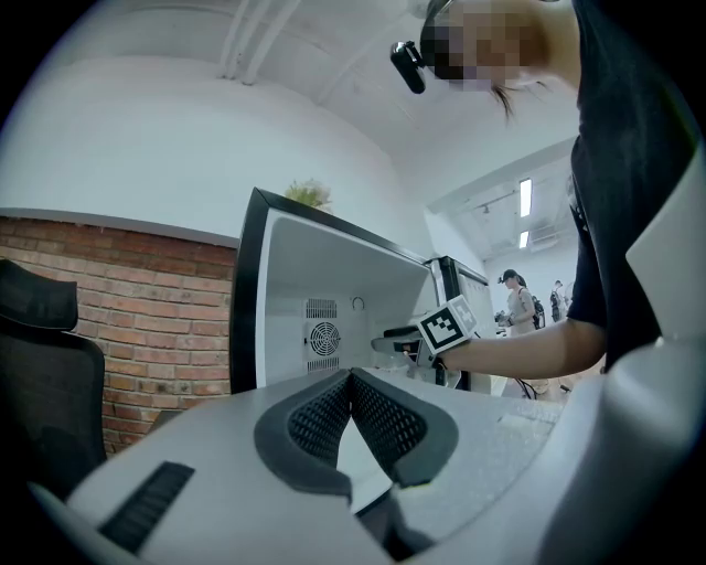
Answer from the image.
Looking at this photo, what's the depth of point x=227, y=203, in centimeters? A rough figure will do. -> Approx. 56 centimeters.
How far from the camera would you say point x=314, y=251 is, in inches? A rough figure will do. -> Approx. 10 inches.
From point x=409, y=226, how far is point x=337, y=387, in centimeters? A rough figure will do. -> Approx. 157 centimeters.
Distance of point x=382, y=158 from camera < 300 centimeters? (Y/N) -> Y.
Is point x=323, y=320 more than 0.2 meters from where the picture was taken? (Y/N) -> Y.
